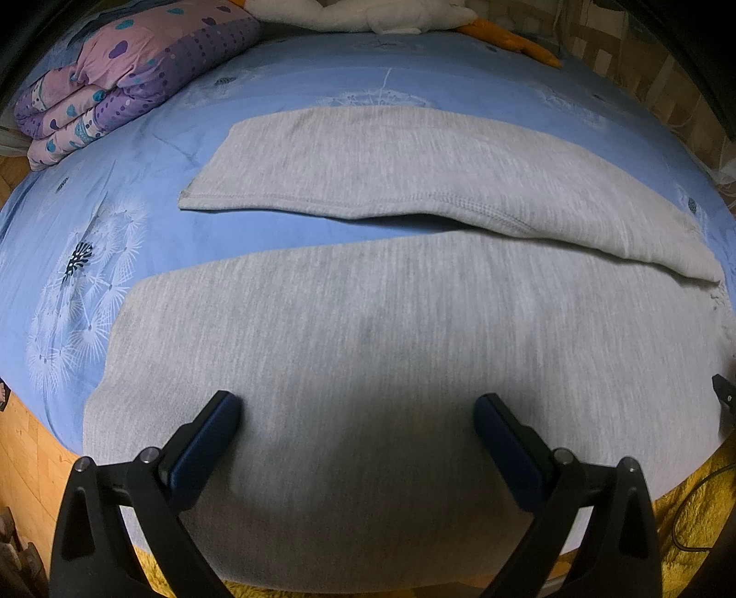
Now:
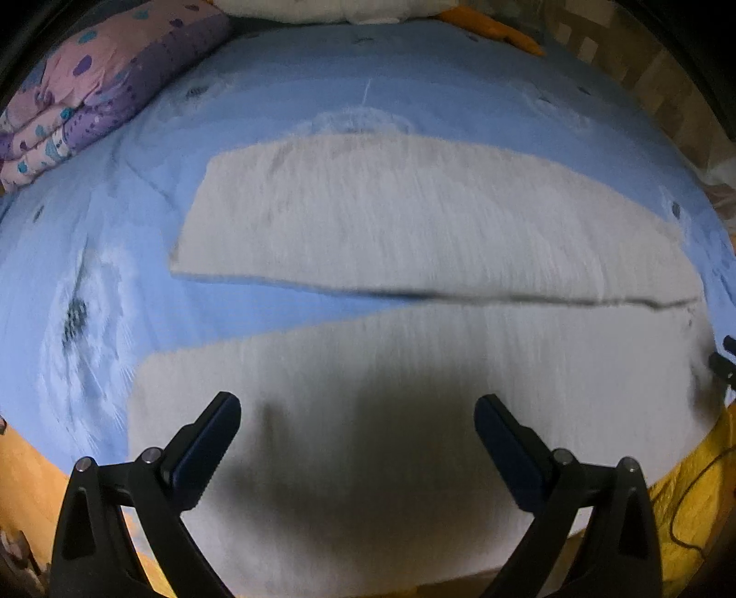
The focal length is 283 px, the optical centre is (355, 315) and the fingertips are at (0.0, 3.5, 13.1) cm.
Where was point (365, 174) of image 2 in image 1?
[382, 135]
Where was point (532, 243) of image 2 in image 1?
[551, 189]
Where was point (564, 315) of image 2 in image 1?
[592, 266]
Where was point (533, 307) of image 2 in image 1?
[558, 250]
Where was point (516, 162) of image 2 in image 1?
[531, 136]
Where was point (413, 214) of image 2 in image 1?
[428, 161]
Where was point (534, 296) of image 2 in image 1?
[558, 238]
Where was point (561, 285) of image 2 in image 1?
[584, 227]
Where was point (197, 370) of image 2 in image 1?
[188, 292]
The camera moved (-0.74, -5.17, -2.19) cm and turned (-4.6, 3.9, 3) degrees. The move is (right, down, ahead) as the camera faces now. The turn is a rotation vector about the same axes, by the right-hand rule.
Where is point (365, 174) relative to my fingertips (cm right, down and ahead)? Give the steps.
Same point in image 1: (382, 135)
Lens distortion: too large to triangulate
Estimated depth ≈ 20.6 cm
Right of the camera ≈ 0.8 cm
Down from the camera ≈ -11.2 cm
From the fingertips = (right, down, depth) − fingertips = (0.8, -11.2, 20.6) − (0.0, 3.5, 13.1) = (0.8, -14.7, 7.5) cm
Between the fingers? no
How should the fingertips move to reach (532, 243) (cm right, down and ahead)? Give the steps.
Same point in image 1: (551, 189)
Lens distortion: too large to triangulate
Estimated depth ≈ 15.8 cm
Right of the camera ≈ 11.9 cm
Down from the camera ≈ -4.8 cm
From the fingertips = (right, down, depth) − fingertips = (11.9, -4.8, 15.8) − (0.0, 3.5, 13.1) = (11.9, -8.3, 2.7) cm
Between the fingers? no
